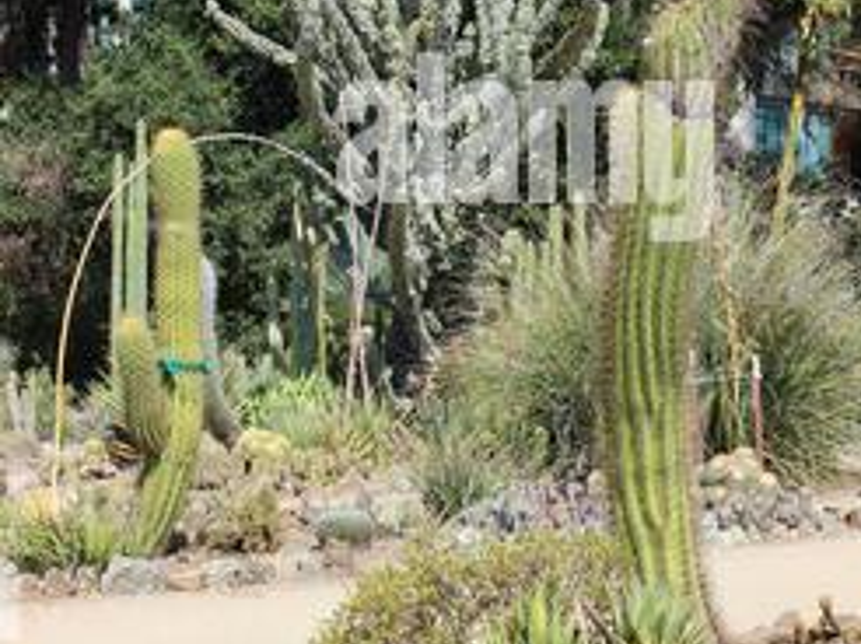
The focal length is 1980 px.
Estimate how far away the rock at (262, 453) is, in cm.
1103.9
